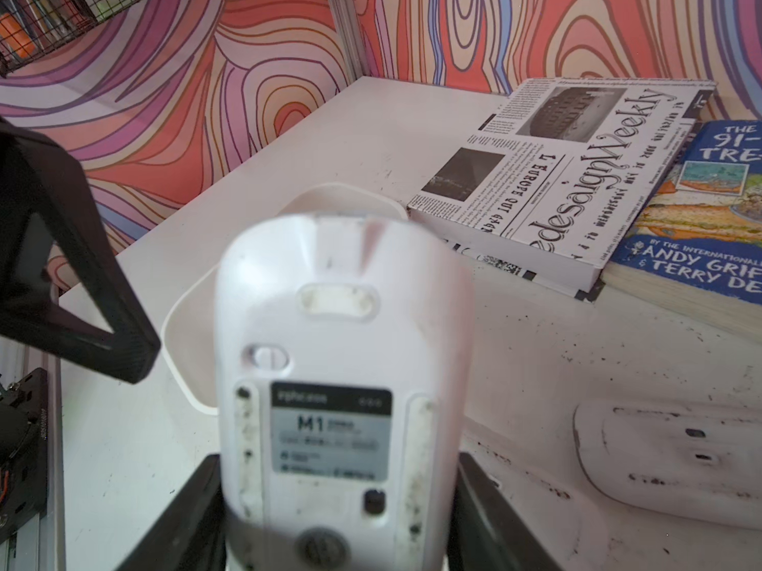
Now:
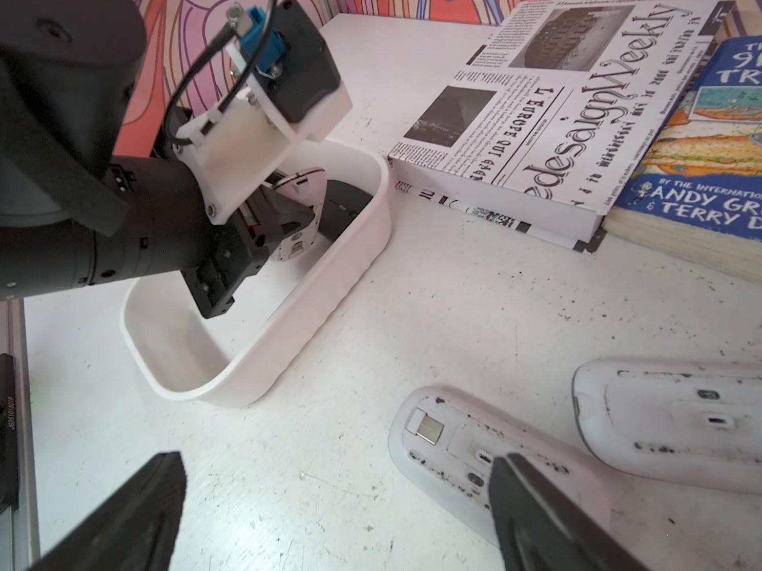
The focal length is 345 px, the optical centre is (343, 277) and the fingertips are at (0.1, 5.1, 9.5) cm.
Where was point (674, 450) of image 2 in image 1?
[665, 482]
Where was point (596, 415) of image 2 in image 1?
[594, 447]
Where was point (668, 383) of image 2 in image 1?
[659, 421]
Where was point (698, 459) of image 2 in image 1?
[687, 491]
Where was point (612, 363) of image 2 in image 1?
[609, 401]
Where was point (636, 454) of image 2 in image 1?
[631, 485]
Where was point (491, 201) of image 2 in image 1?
[499, 250]
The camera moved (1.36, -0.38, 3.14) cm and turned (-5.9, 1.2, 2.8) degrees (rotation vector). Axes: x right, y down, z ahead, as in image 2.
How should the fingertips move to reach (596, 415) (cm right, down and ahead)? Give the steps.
Match in image 1: (594, 447)
Lens distortion: small, but non-square pixels can throw off triangulation
Depth by eye: about 18.3 cm
Right of the camera: about 13.4 cm
Down from the camera: about 6.8 cm
From the fingertips = (right, down, depth) - fingertips = (13.4, 6.8, 18.3) - (0.1, 5.1, 9.5) = (13.3, 1.7, 8.8) cm
Is that point where the fingertips would close? no
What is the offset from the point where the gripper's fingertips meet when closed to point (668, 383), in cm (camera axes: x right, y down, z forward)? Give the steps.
Match in image 1: (659, 421)
Lens distortion: small
Without the rotation = (659, 421) rotated by (5.9, -1.2, -2.8) degrees = (641, 364)
Shift in x = 641 - 668 = -27 px
Pixels from centre = 641 - 343 = 298 px
Depth = (focal length * move right - pixels from centre * move ahead) / shift = (345 * 1.36 - 298 * 3.14) / (-27) = (469.2 - 935.72) / (-27) = -466.52 / (-27) = 17.3 cm
Right of the camera: about 16.4 cm
Down from the camera: about 5.0 cm
From the fingertips = (right, down, depth) - fingertips = (16.4, 5.0, 17.3) - (0.1, 5.1, 9.5) = (16.3, -0.1, 7.8) cm
Is that point where the fingertips would close? no
